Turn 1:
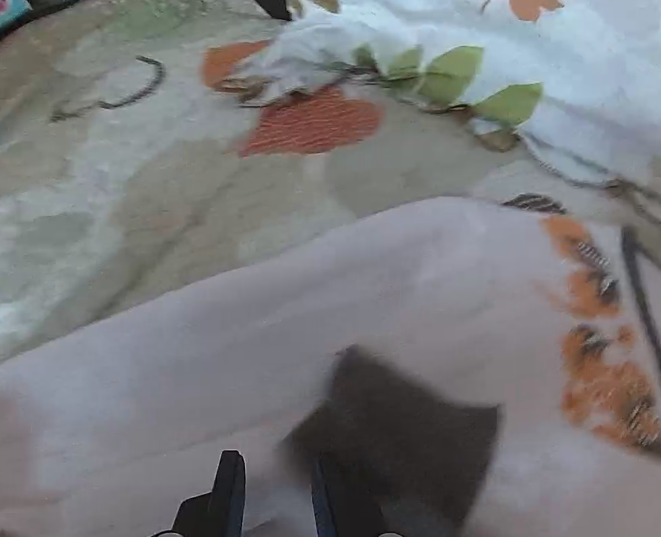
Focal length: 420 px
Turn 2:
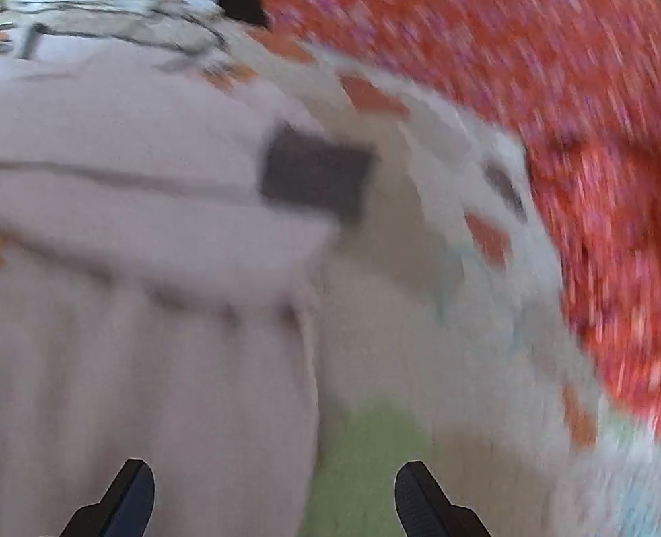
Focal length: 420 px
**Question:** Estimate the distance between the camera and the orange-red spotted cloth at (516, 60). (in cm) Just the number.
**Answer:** 46.7

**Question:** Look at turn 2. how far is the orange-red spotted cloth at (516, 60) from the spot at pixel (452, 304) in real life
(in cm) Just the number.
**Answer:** 40.7

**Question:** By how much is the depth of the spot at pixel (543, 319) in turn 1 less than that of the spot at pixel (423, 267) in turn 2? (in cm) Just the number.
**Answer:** 10.7

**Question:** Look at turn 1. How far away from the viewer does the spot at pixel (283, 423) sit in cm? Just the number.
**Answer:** 14.8

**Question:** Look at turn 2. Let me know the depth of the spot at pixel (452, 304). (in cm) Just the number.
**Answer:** 26.8

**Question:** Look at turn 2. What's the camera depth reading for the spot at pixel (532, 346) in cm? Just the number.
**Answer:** 28.5

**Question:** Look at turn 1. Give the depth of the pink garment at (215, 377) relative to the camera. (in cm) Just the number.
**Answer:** 15.9

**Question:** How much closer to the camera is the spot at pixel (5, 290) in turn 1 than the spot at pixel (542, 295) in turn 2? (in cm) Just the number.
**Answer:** 15.7

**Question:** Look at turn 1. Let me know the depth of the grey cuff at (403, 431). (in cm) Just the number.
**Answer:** 14.0

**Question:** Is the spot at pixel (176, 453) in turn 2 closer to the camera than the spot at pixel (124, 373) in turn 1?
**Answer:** Yes

